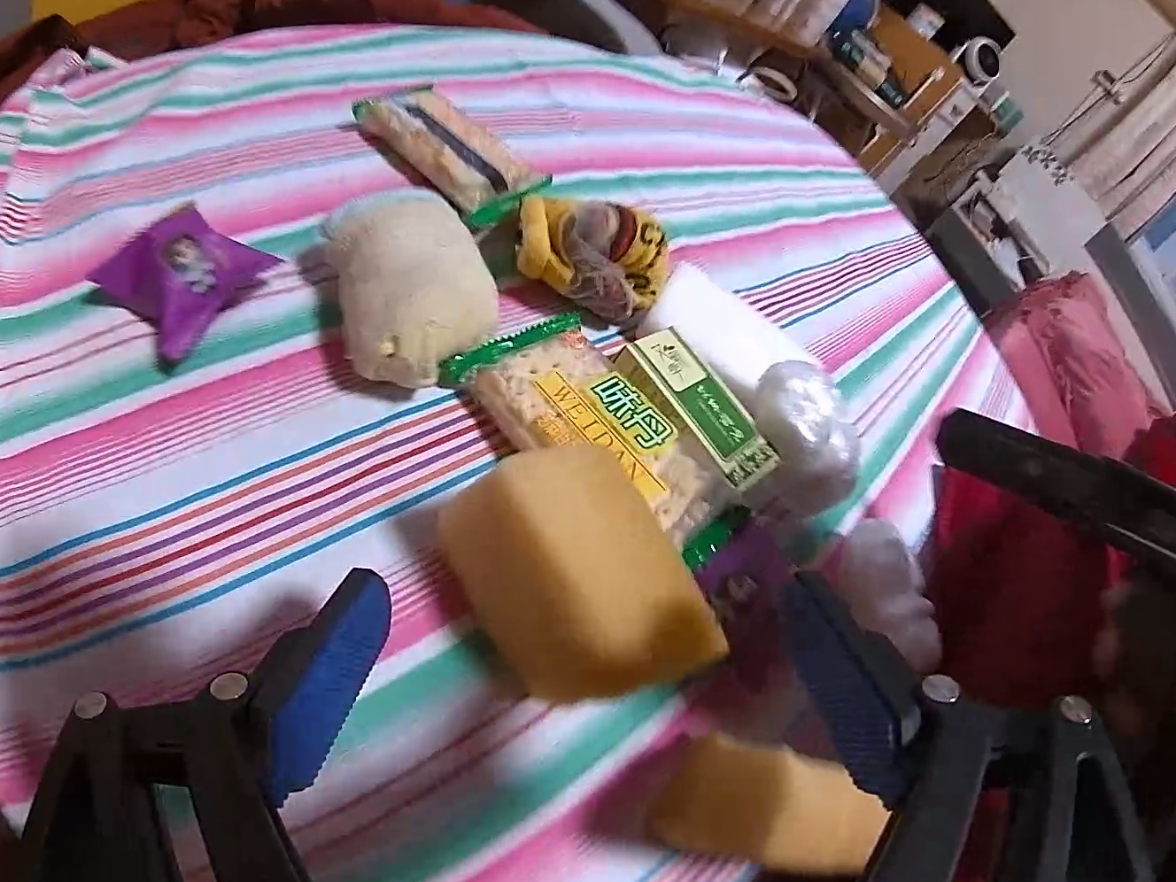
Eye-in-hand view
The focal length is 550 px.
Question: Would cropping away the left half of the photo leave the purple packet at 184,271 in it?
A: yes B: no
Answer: B

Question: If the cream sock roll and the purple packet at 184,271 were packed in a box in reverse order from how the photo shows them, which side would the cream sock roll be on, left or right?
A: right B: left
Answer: B

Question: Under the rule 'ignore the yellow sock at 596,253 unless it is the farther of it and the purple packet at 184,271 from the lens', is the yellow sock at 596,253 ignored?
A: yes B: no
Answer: B

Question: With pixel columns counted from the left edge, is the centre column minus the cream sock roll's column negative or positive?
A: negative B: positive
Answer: B

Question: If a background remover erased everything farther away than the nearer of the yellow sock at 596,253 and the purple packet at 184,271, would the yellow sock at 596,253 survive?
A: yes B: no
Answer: B

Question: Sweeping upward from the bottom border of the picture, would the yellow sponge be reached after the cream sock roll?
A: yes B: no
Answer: B

